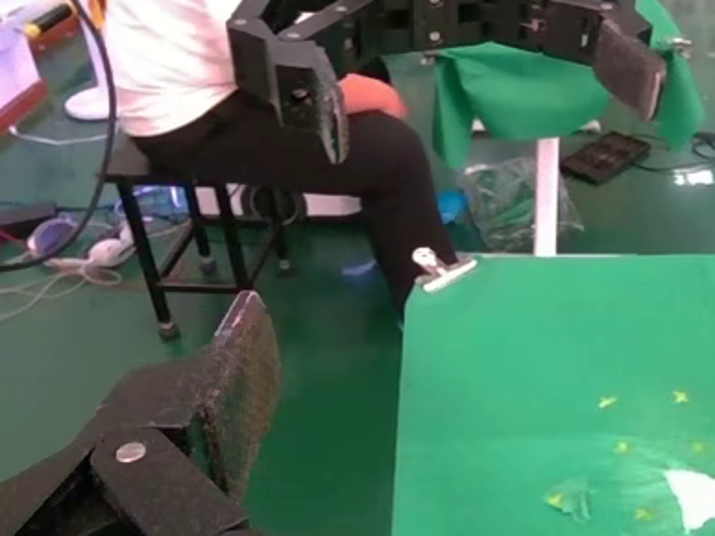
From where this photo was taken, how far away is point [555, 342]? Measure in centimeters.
approx. 77.2 centimeters
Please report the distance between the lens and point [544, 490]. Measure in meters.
approx. 0.628 meters
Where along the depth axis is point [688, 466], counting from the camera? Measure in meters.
approx. 0.626 meters
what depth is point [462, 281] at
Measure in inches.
approx. 34.3 inches
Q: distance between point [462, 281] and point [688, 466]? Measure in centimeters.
approx. 32.6 centimeters
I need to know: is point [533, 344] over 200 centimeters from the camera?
no
